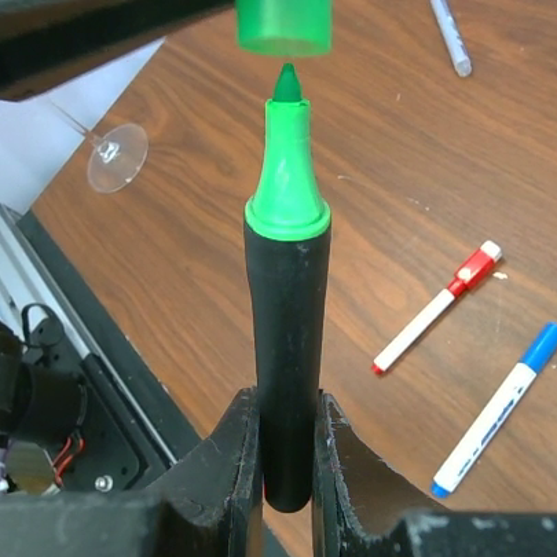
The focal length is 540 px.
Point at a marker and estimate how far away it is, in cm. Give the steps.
Pixel: (477, 267)
Edge pixels: (373, 370), (498, 246)
Size in pixels = sqrt((498 - 373)**2 + (370 - 246)**2) = 176 px
Physical size ~ 11.2 cm
Distance from the camera = focal length * physical size / size in pixels = 540 * 11.2 / 176 = 34.4 cm
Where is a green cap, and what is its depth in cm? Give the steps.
Pixel: (281, 28)
Edge pixels: (237, 28), (330, 28)
Size in pixels = 330 - 237 = 93 px
Physical size ~ 1.5 cm
Distance from the camera = focal length * physical size / size in pixels = 540 * 1.5 / 93 = 8.7 cm
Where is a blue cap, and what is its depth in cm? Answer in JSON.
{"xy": [550, 337], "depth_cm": 31.5}
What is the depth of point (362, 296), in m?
0.386
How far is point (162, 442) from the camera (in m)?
0.431
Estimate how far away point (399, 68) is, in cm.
42.9
